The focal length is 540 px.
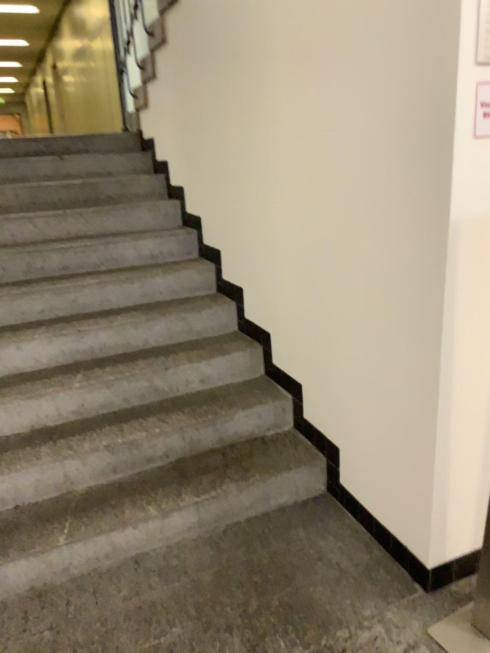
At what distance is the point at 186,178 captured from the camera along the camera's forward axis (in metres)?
3.39

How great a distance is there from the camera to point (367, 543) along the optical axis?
2.00 metres

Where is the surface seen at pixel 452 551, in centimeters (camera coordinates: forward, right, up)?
(178, 69, -76)

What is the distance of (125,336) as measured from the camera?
273cm

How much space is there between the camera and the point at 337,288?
1975mm

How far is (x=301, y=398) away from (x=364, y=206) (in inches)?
39.9

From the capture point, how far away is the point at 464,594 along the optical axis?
1.75 m

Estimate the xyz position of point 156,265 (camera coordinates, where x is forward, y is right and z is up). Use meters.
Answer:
(3.25, -0.53, 0.33)

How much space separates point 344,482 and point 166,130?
2533 millimetres

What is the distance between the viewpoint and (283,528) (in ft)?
6.91

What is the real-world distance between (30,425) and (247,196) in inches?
55.4

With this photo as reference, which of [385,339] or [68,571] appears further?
[68,571]

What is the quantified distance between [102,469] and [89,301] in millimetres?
1020

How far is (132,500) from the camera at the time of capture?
208 centimetres

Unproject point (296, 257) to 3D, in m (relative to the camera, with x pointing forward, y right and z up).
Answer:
(2.23, 0.22, 0.25)

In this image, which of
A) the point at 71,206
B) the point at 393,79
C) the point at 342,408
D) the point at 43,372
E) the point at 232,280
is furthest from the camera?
the point at 71,206

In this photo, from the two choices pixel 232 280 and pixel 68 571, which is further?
pixel 232 280

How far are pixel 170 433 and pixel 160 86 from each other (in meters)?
2.37

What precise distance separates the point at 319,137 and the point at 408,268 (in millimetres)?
624

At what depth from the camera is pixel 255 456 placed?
2.35 metres

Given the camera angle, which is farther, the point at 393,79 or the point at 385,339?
the point at 385,339

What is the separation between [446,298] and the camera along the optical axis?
1464 mm

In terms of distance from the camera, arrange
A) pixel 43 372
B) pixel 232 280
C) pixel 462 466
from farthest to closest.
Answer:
pixel 232 280
pixel 43 372
pixel 462 466
